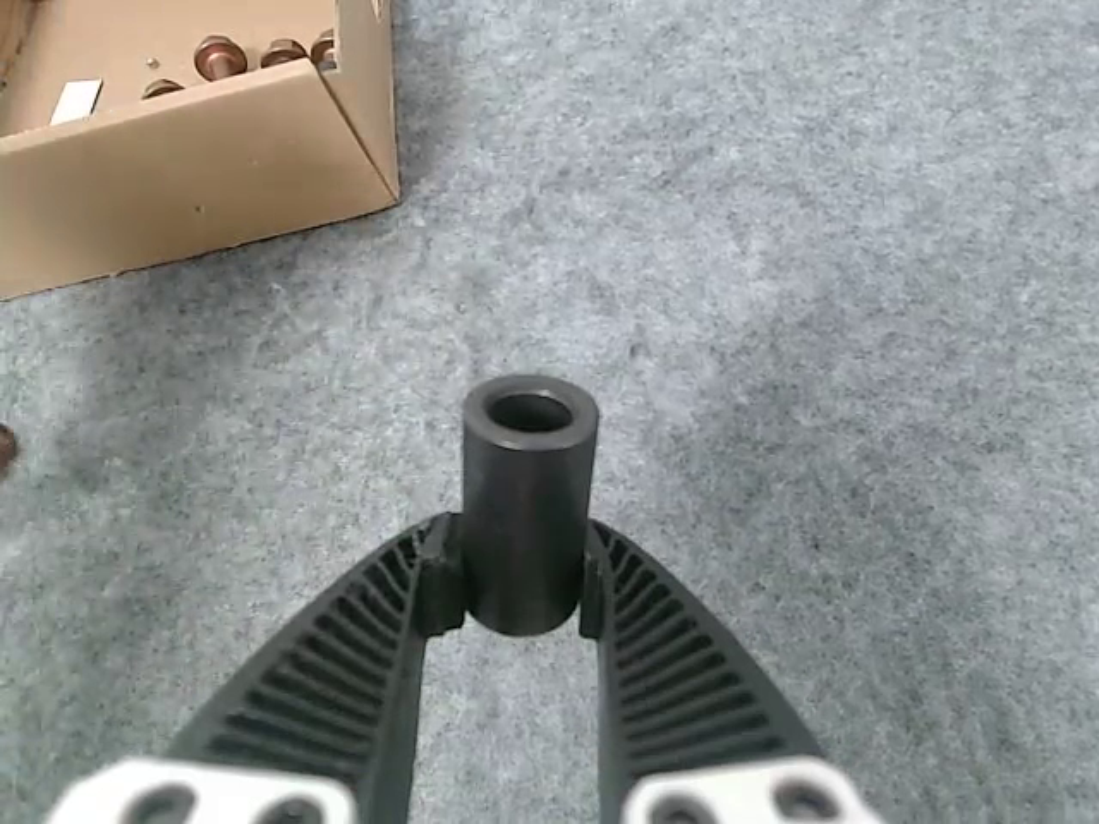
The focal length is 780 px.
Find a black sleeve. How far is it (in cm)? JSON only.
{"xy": [529, 507], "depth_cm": 11.2}
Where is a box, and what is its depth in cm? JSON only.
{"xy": [189, 181], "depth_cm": 26.4}
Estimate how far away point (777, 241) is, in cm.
25.8
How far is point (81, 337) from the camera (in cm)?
29.5
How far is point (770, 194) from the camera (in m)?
0.265
